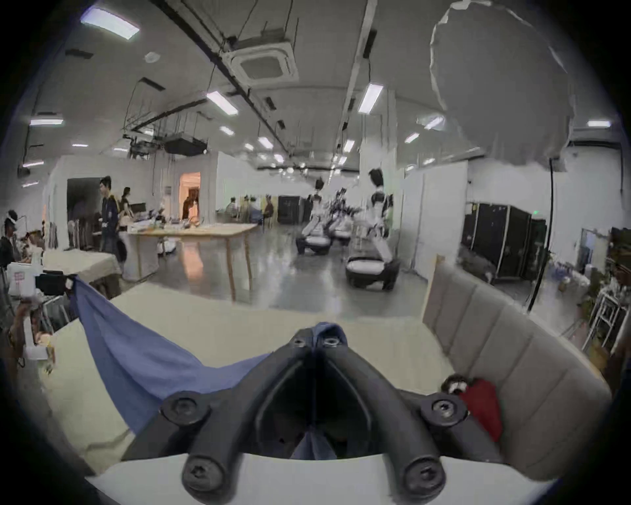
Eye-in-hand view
**Question:** What's the camera depth reading for the spot at pixel [418, 272]?
**Answer:** 2.80 metres.

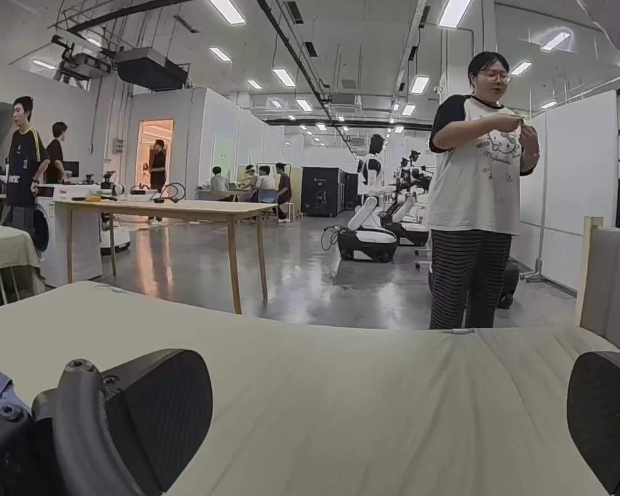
**Question:** What's the camera depth reading for the spot at pixel [601, 209]?
**Answer:** 1.71 metres.

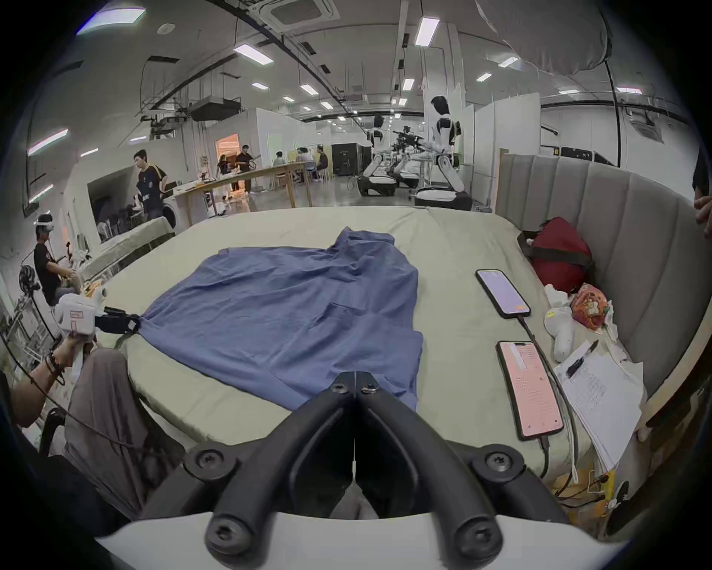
**Question:** What's the camera depth reading for the spot at pixel [486, 151]?
**Answer:** 2.47 metres.

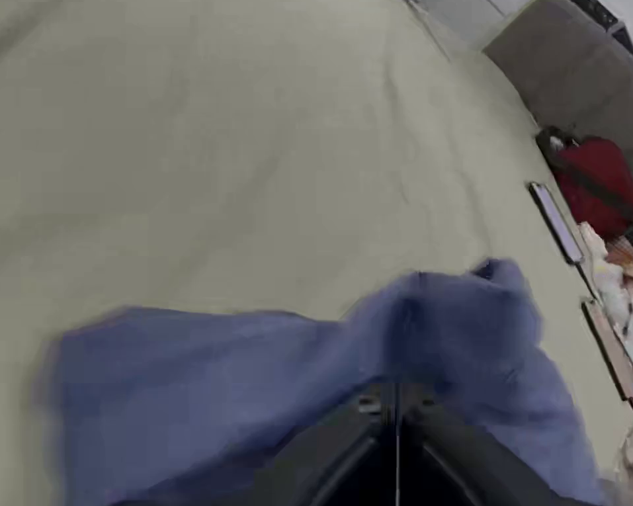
**Question:** What's the camera depth reading for the spot at pixel [223, 122]?
**Answer:** 0.24 metres.

